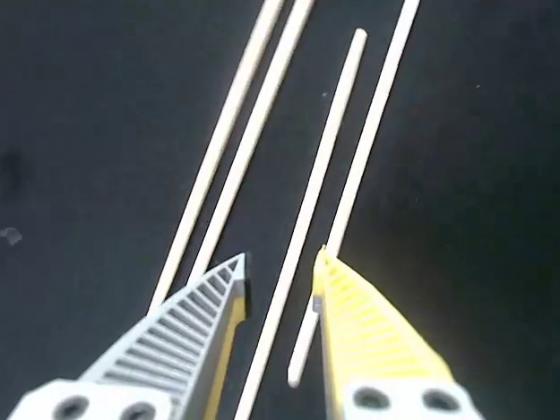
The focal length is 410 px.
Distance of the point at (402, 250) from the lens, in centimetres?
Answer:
18 centimetres
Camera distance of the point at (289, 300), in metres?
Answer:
0.19 metres
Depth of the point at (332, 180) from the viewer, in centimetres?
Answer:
19 centimetres
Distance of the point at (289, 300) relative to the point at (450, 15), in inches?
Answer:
6 inches
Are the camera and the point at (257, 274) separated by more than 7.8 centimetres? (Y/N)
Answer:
Y
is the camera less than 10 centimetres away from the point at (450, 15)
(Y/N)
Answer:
N
